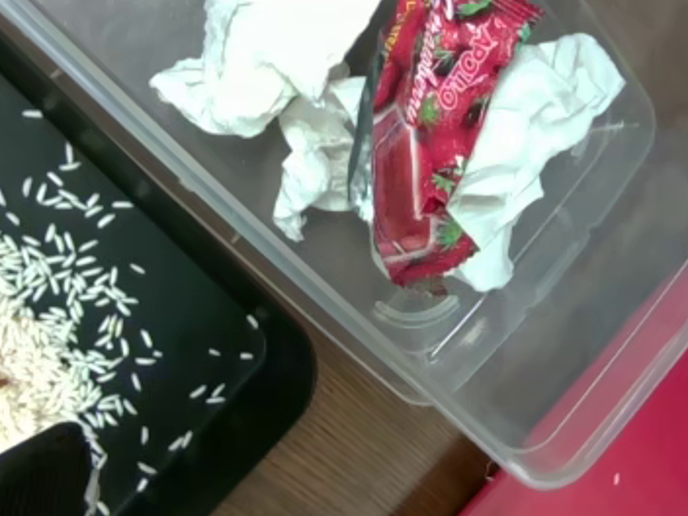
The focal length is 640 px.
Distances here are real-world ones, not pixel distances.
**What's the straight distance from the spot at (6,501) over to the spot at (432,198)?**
Around 17.6 centimeters.

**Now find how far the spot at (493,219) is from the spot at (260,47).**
Around 11.8 centimeters.

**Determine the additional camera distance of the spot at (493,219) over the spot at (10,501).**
Around 18.3 centimeters.

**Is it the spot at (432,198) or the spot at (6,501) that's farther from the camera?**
The spot at (432,198).

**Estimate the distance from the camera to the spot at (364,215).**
Around 21.7 centimeters.

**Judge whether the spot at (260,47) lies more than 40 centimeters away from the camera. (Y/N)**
N.

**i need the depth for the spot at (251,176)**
Around 25.6 centimeters.

